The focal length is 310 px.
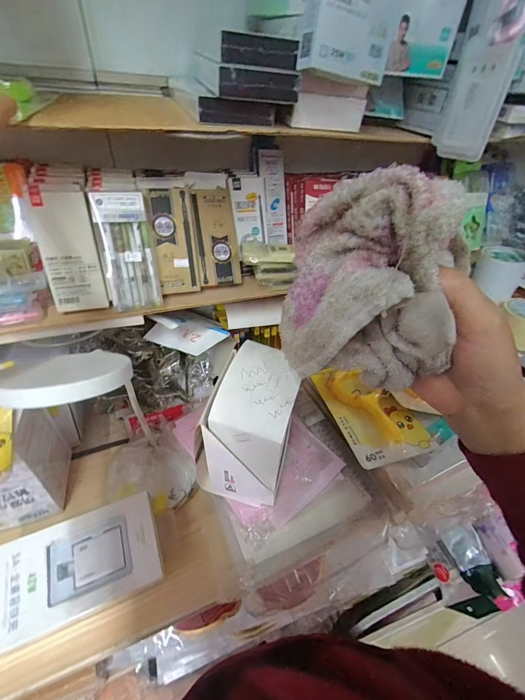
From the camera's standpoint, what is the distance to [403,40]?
0.376 m

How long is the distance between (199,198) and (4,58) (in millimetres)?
288

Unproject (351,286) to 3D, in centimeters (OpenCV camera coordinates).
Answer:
(4.7, -3.4, 16.7)

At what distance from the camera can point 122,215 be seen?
1.373 ft

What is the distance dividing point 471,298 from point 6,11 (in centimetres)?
62.4

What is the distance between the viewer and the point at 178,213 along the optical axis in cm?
46.3

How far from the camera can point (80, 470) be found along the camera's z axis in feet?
1.615

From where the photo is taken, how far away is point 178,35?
443 mm

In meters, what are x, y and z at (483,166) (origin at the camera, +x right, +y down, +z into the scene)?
(0.489, -0.405, 0.693)

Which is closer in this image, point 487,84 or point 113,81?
point 487,84

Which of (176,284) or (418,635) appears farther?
(418,635)

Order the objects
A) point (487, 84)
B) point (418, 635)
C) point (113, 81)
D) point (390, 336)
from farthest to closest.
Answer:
point (418, 635)
point (113, 81)
point (487, 84)
point (390, 336)

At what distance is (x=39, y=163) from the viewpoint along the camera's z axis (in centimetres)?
46.3

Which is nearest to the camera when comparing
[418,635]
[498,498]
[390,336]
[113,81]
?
[390,336]

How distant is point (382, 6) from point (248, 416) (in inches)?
17.44

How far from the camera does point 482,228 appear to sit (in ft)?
2.298

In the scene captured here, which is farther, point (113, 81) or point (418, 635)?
point (418, 635)

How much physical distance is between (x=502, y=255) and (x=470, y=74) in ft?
1.443

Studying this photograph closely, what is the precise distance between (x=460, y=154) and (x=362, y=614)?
0.889 m

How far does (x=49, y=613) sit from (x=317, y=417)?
15.61 inches

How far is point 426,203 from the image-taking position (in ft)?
0.459

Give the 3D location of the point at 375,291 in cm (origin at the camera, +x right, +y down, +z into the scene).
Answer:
(5.8, -3.0, 16.2)

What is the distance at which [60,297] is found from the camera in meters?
0.424
